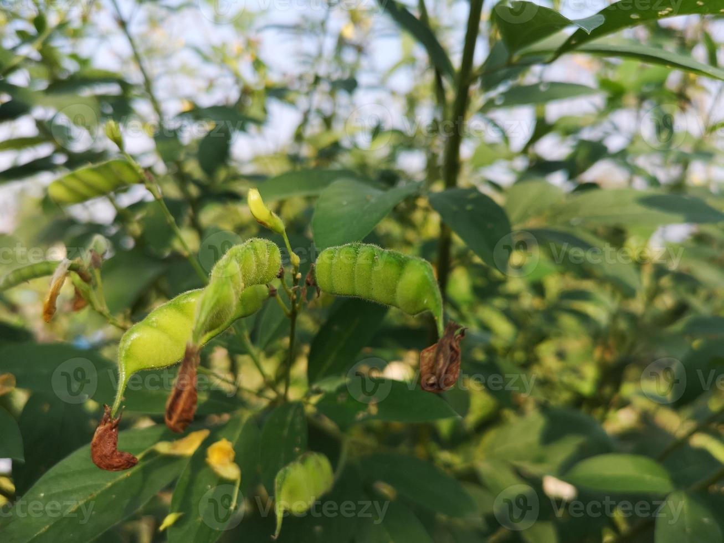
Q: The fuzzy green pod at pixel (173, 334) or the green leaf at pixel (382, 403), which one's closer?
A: The fuzzy green pod.
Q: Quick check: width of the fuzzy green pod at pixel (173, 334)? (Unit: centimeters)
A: 1.5 cm.
